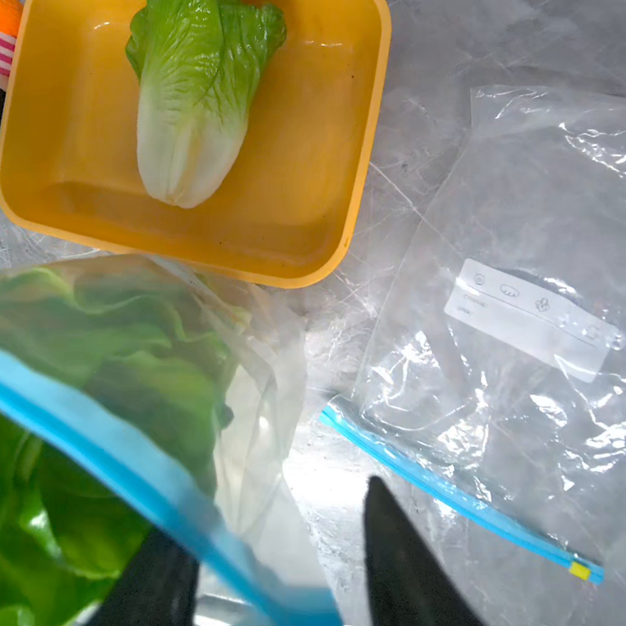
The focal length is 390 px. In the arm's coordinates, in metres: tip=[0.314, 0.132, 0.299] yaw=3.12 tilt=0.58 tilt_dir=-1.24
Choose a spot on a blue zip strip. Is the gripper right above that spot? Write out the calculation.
Blue zip strip: pixel (423, 478)
Going straight down, the gripper lands at: (272, 499)
Error right in the picture ≈ 0.075 m
Error up in the picture ≈ -0.098 m, ignoring height (the point only appears above the landing spot because of the viewpoint)
Picture right, in the arm's axes = (cos(yaw), sin(yaw)) = (cos(3.12), sin(3.12)) = (-1.000, 0.022)
Picture up, in the arm's axes = (-sin(yaw), cos(yaw)) = (-0.022, -1.000)
Move = error right × picture right + error up × picture up = 0.075 × (-1.000, 0.022) + (-0.098) × (-0.022, -1.000) = (-0.073, 0.100) m
New position = tip + move = (0.314, 0.132) + (-0.073, 0.100) = (0.241, 0.232) m
Length of the move = √((-0.073)² + 0.100²) = 0.124 m
Lined up (within 0.02 m)? 0.124 ≥ 0.02, so no
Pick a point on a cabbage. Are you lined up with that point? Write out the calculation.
Cabbage: pixel (203, 41)
Going straight down, the gripper lands at: (272, 499)
Error right in the picture ≈ -0.096 m
Error up in the picture ≈ 0.237 m
Picture right, in the arm's axes = (cos(yaw), sin(yaw)) = (cos(3.12), sin(3.12)) = (-1.000, 0.022)
Picture up, in the arm's axes = (-sin(yaw), cos(yaw)) = (-0.022, -1.000)
Move = error right × picture right + error up × picture up = -0.096 × (-1.000, 0.022) + 0.237 × (-0.022, -1.000) = (0.091, -0.239) m
New position = tip + move = (0.314, 0.132) + (0.091, -0.239) = (0.405, -0.107) m
Length of the move = √(0.091² + (-0.239)²) = 0.256 m
Lined up (within 0.02 m)? 0.256 ≥ 0.02, so no
